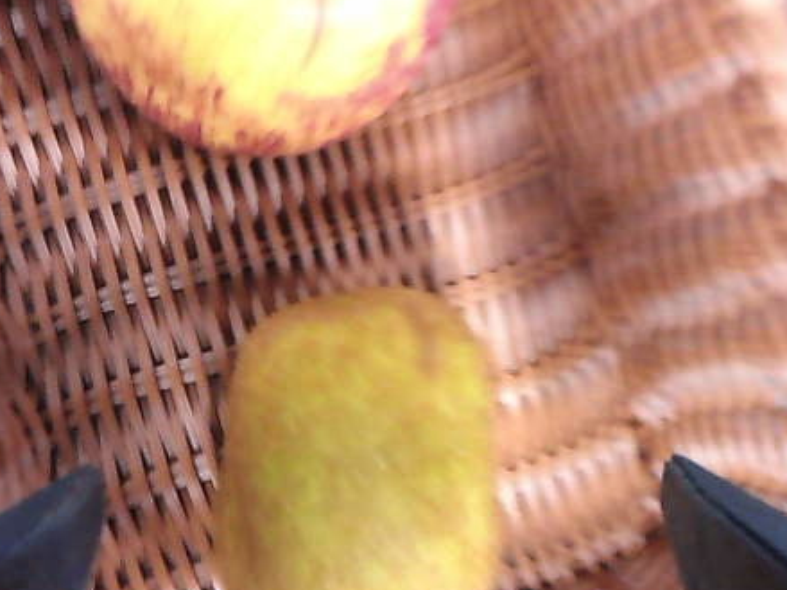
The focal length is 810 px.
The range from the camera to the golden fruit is 14 cm.
